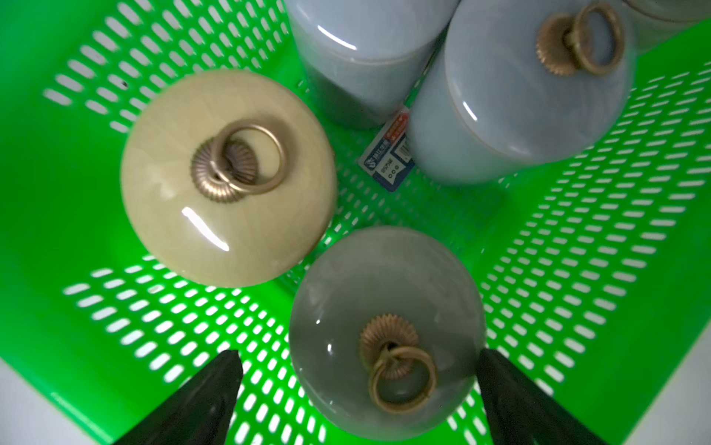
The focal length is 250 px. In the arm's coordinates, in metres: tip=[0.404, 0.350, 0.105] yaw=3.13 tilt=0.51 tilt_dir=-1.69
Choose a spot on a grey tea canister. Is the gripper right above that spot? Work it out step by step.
Grey tea canister: at (385, 305)
Where the gripper would land: (358, 362)
Gap right in the picture ≈ 0.009 m
Gap up in the picture ≈ 0.022 m
Picture right, in the arm's axes = (cos(yaw), sin(yaw)) = (cos(3.13), sin(3.13)) = (-1.000, 0.012)
Picture up, in the arm's axes = (-sin(yaw), cos(yaw)) = (-0.012, -1.000)
Move = gap right * picture right + gap up * picture up = 0.009 * (-1.000, 0.012) + 0.022 * (-0.012, -1.000) = (-0.009, -0.022) m
Goal = tip + move = (0.404, 0.350) + (-0.009, -0.022) = (0.395, 0.328) m
Distance to move = sqrt((-0.009)^2 + (-0.022)^2) = 0.024 m
Lined up (within 0.02 m)? 0.024 >= 0.02, so no
